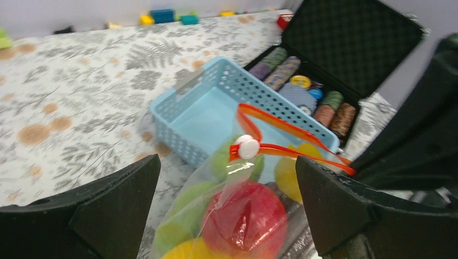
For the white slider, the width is 1.5cm.
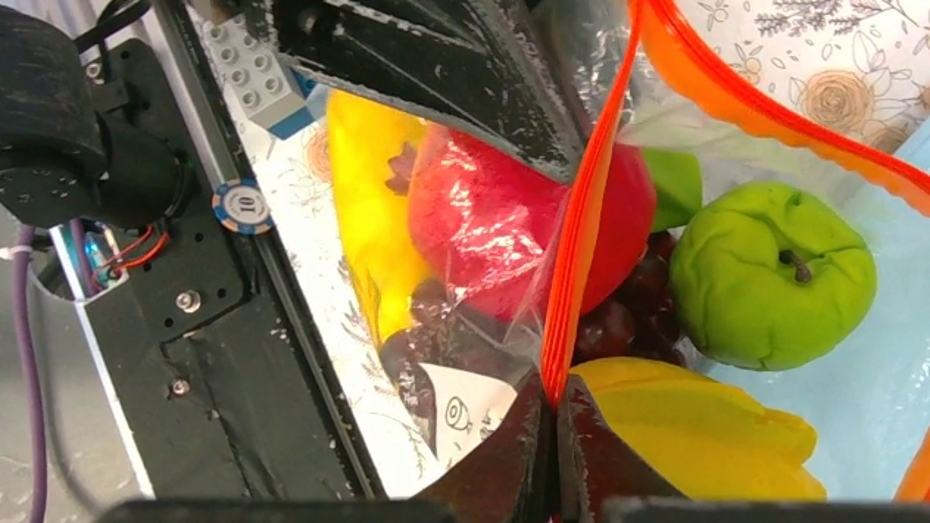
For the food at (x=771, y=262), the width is 6.5cm.
